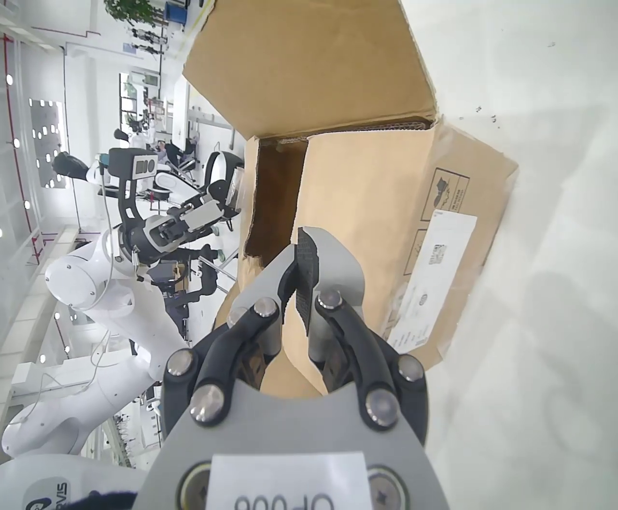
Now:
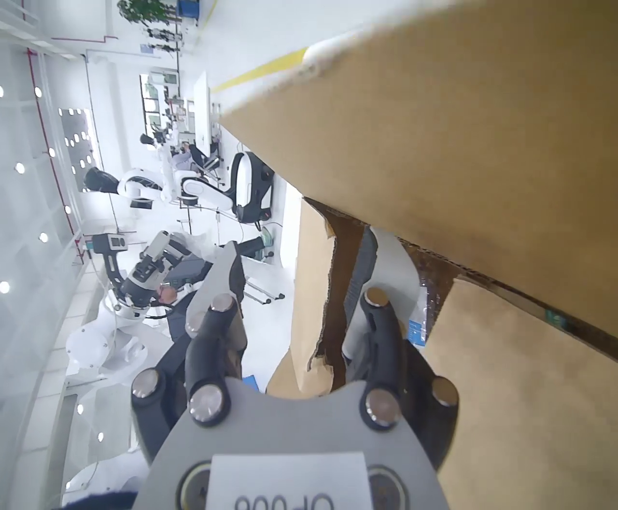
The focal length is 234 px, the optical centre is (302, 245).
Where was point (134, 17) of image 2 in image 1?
[120, 15]
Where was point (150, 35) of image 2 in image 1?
[135, 35]
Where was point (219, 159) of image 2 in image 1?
[195, 161]
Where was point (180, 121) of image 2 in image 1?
[157, 120]
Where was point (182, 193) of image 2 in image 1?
[154, 185]
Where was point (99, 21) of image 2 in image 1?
[83, 16]
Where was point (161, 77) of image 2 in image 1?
[141, 77]
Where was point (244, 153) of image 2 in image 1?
[220, 152]
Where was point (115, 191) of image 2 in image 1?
[83, 177]
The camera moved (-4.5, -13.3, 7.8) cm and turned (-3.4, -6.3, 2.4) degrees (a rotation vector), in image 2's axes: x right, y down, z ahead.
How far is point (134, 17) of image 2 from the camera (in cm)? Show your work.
Same point in image 1: (120, 15)
Lens distortion: too large to triangulate
Depth ≈ 421.0 cm
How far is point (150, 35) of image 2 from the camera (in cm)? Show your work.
Same point in image 1: (135, 35)
Lens distortion: too large to triangulate
Depth ≈ 464.6 cm
